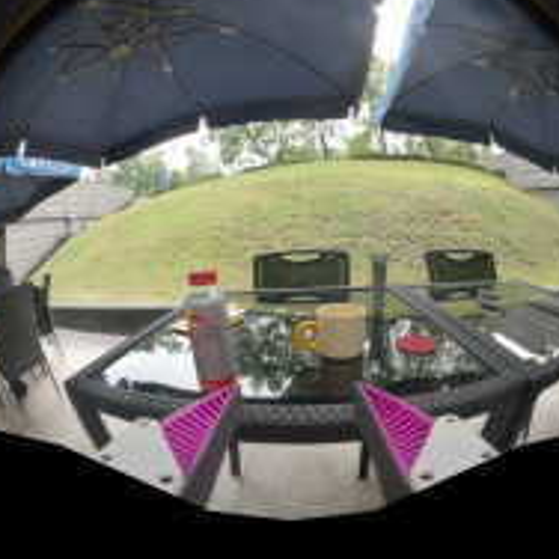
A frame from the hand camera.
> Checking: how far is point [278, 182] from my camera right now, in meters? Roughly is fine.
4.9 metres
> Quick one: depth of the grassy slope at [316, 215], in meters? Roughly is fine.
4.2 metres
> depth from camera for the yellow mug
Answer in meters. Roughly is fine.
0.4 metres
